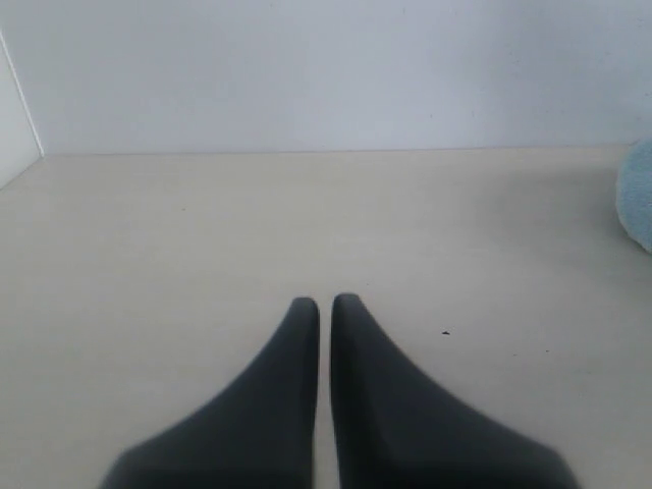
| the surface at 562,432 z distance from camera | 12.5 in. |
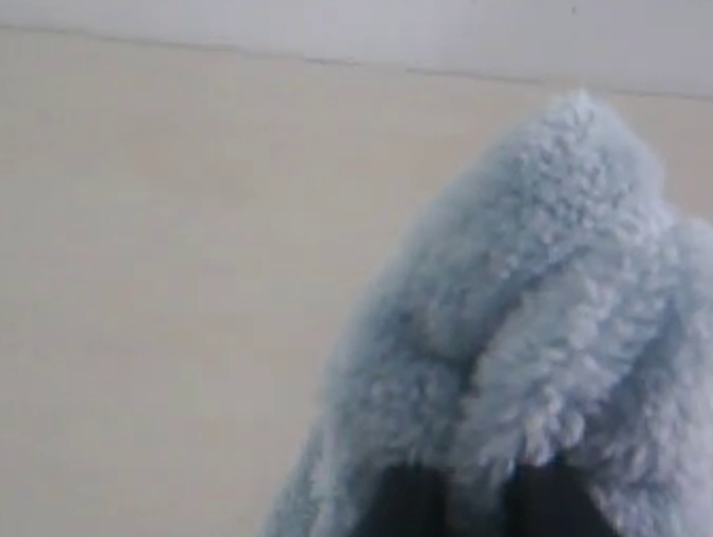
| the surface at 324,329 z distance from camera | 19.2 in. |
